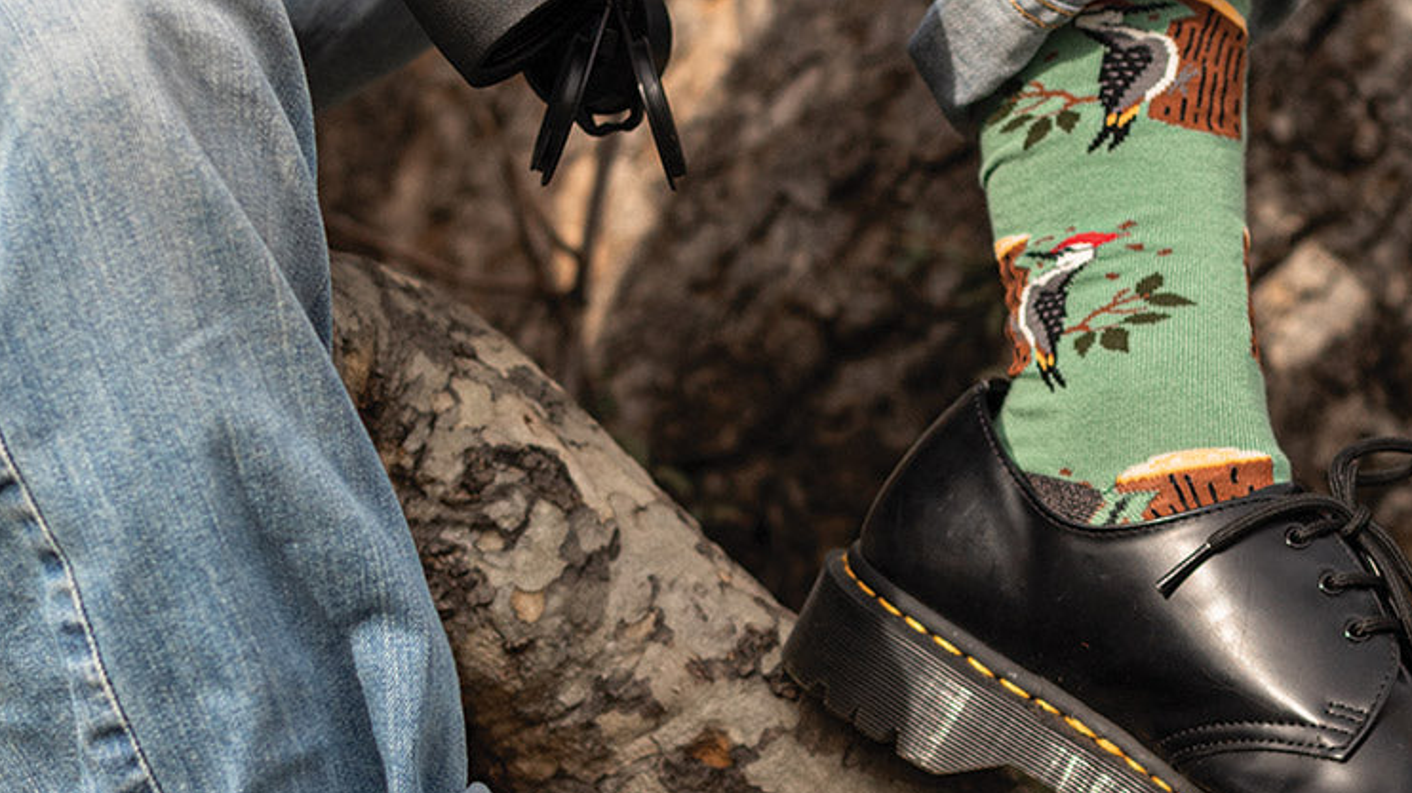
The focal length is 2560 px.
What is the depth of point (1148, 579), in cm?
90.7
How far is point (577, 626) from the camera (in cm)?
98.4
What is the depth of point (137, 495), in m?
0.708
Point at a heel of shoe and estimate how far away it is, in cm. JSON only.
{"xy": [897, 679], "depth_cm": 95.7}
